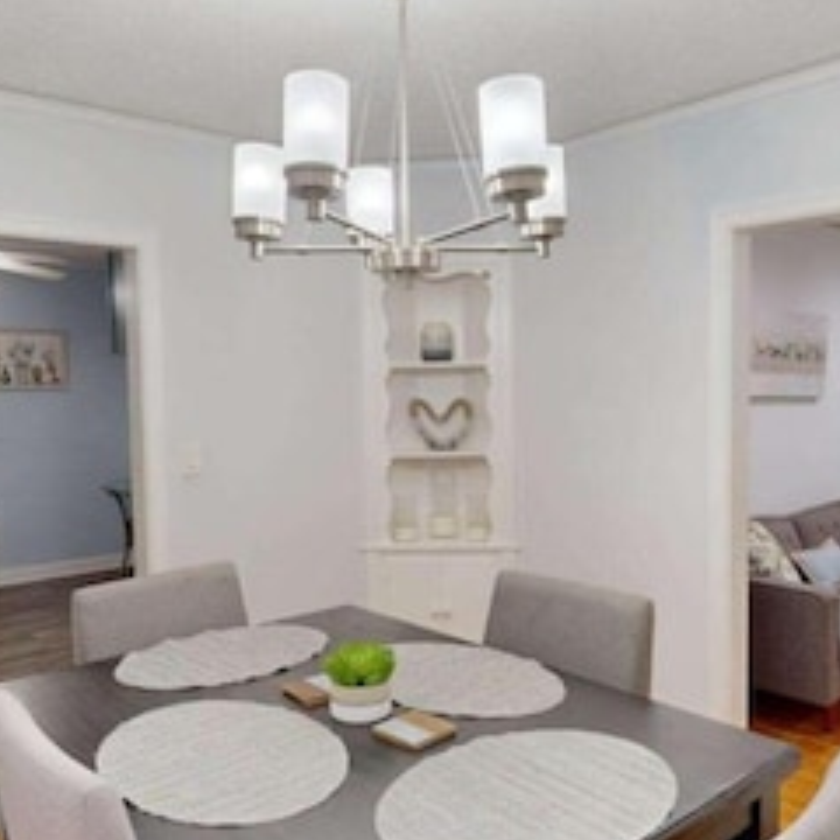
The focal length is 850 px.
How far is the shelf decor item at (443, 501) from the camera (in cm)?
373.1
